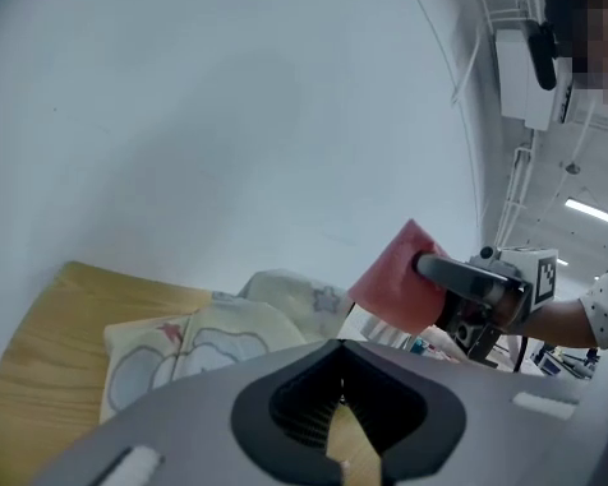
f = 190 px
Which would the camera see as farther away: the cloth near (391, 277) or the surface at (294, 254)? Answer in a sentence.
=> The farther one is the surface at (294, 254).
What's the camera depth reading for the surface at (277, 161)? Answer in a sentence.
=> The depth is 0.442 meters.
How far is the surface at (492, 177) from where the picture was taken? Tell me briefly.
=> Somewhere near 2.009 meters.
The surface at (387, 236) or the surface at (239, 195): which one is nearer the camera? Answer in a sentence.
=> The surface at (239, 195) is nearer the lens.
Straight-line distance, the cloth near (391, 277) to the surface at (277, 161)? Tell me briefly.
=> Estimated: 0.382 meters.
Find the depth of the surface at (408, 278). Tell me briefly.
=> Maybe 0.170 meters.
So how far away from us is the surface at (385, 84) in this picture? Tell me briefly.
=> About 0.513 meters from the camera.
